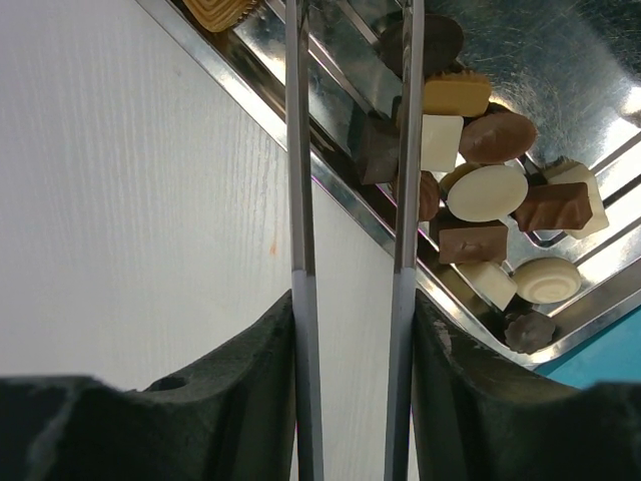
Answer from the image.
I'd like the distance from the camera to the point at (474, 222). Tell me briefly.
About 22.5 centimetres.
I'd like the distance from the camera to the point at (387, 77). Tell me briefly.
About 20.9 centimetres.
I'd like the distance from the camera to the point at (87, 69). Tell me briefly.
About 21.8 centimetres.
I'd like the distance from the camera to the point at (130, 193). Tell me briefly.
About 24.4 centimetres.
